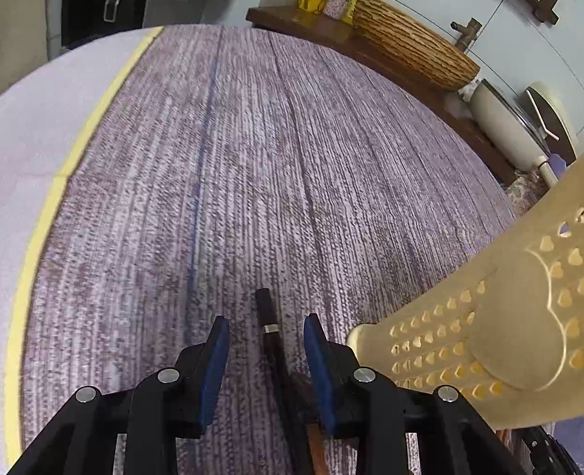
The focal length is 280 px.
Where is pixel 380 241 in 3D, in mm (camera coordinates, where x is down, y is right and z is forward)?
(2, 66, 202)

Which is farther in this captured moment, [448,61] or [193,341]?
[448,61]

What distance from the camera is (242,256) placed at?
6.02 inches

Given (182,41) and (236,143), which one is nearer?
(236,143)

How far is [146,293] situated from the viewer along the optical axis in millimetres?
121

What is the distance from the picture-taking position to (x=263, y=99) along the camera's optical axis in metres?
0.245

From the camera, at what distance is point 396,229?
21.7 cm

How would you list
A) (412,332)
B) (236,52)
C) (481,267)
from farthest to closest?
(236,52)
(412,332)
(481,267)

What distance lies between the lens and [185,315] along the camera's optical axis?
0.124m

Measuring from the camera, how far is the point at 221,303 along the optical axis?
134 mm

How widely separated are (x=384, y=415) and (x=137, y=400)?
0.064m

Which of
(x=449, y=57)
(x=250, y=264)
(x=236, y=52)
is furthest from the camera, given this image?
(x=449, y=57)

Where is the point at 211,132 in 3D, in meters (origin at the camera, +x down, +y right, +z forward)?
(-0.079, -0.060, 0.196)

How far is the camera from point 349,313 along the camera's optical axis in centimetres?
15.9

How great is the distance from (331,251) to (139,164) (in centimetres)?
13.6

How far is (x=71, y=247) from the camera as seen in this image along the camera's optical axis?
0.115 metres

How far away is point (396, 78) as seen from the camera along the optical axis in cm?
53.4

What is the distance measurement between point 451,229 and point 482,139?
1.639ft

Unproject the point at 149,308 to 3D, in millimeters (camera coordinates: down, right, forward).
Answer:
(34, -67, 118)

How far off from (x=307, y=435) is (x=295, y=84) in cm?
32.5

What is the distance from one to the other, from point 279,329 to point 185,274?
55mm

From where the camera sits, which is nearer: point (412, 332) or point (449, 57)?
point (412, 332)

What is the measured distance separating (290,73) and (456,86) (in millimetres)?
553
